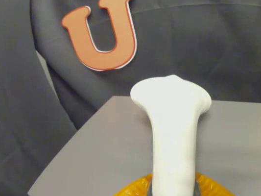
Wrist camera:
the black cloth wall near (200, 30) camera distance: 33.0 cm
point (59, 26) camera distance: 48.5 cm
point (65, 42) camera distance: 51.5 cm
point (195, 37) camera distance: 34.5 cm
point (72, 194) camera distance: 12.7 cm
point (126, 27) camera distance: 40.8 cm
